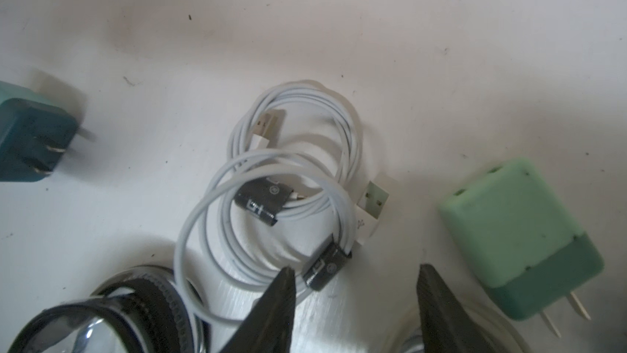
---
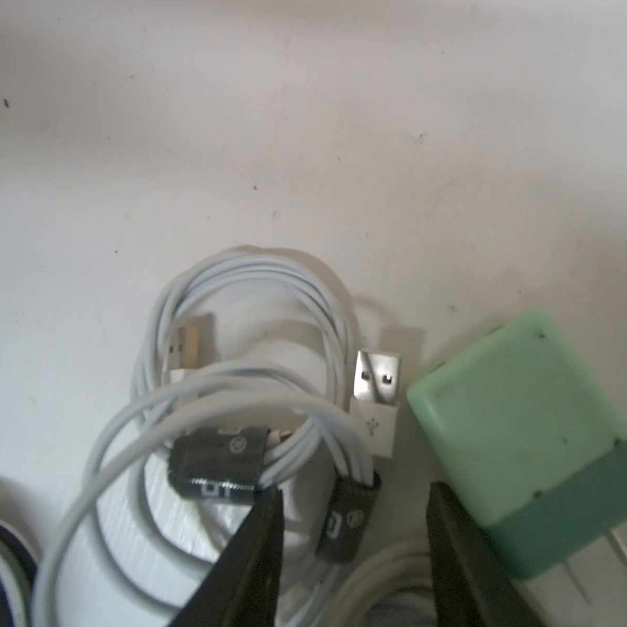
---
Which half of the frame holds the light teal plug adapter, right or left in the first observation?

right

